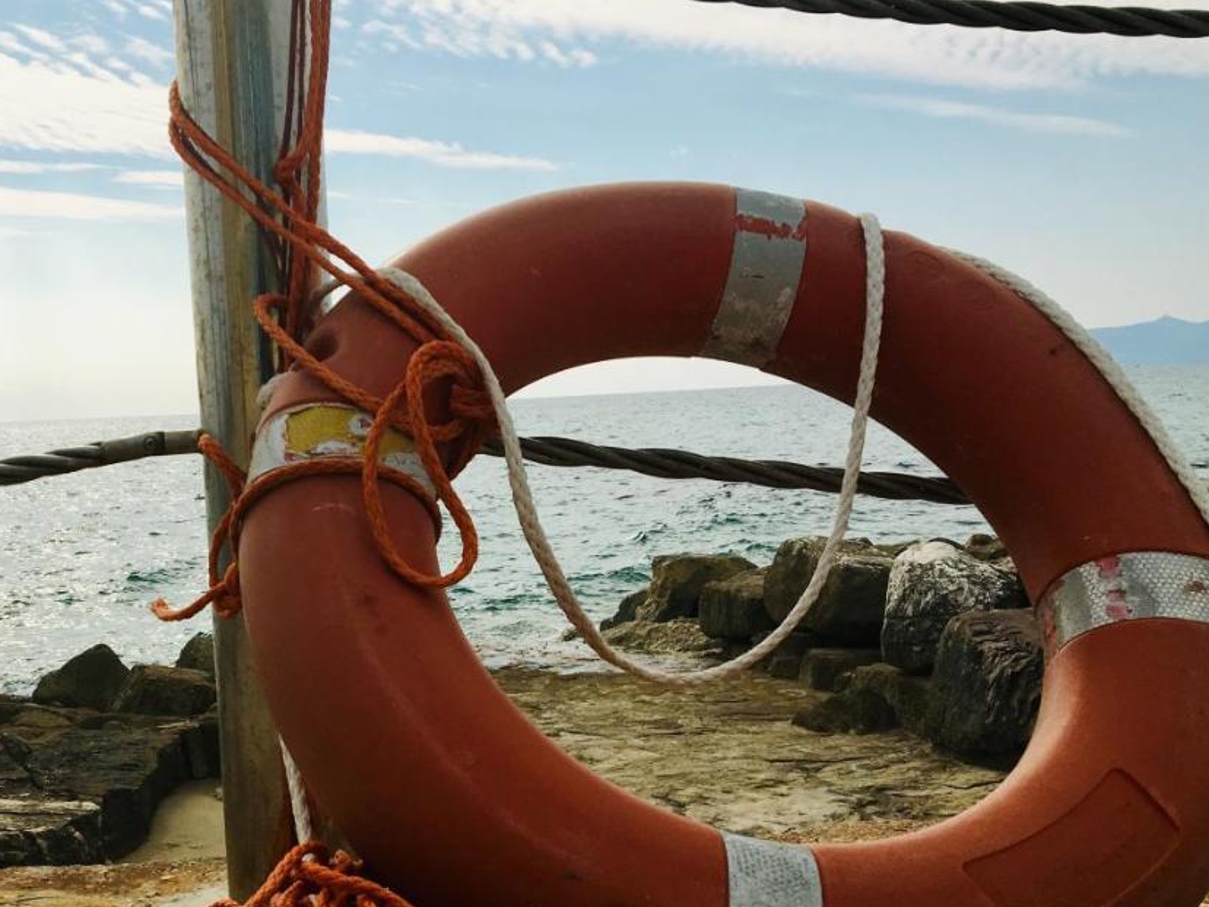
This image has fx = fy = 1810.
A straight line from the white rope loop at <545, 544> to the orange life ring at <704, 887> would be 0.28 m long.
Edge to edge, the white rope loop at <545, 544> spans 0.26 m.
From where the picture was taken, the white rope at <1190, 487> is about 1.32 m away.
